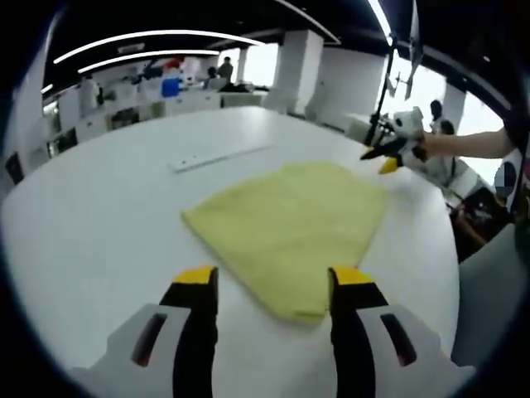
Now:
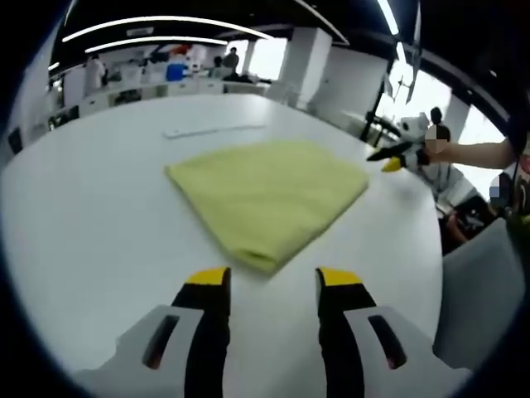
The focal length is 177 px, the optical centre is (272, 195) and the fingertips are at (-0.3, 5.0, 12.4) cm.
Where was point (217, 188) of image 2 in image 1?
[244, 239]
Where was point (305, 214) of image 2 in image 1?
[337, 253]
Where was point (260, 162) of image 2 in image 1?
[280, 197]
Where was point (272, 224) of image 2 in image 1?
[309, 273]
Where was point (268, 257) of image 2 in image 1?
[316, 313]
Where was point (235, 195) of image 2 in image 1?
[264, 245]
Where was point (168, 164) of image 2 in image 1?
[184, 210]
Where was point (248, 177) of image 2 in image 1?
[271, 218]
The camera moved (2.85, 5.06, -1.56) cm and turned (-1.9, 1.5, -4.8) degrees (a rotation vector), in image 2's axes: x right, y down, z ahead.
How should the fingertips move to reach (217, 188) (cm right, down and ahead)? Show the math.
Match in image 1: (244, 239)
Lens distortion: small
With the camera's turn undone = (244, 239) rotated by (1.9, -1.5, 4.8) degrees = (236, 230)
Parallax in y = 230 − 188 = 42 px
Pixels from centre = 230 − 195 = 35 px
Depth = (focal length × move down − pixels from centre × move ahead) ÷ parallax = (177 × 5.06 − 35 × (-1.56)) ÷ 42 = (895.62 − (-54.6)) ÷ 42 = 950.22 ÷ 42 = 22.6 cm
Right of the camera ≈ -7.2 cm
Down from the camera ≈ -0.8 cm
Offset = (right, down, depth) − fingertips = (-7.2, -0.8, 22.6) − (-0.3, 5.0, 12.4) = (-6.9, -5.8, 10.2) cm
If I closed now, would that point be between the fingertips? no
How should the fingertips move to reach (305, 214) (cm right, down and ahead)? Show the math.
Match in image 1: (337, 253)
Lens distortion: too large to triangulate
Depth ≈ 22.7 cm
Right of the camera ≈ 4.4 cm
Down from the camera ≈ 2.5 cm
Offset = (right, down, depth) − fingertips = (4.4, 2.5, 22.7) − (-0.3, 5.0, 12.4) = (4.7, -2.5, 10.3) cm
If I closed now, would that point be between the fingertips? no
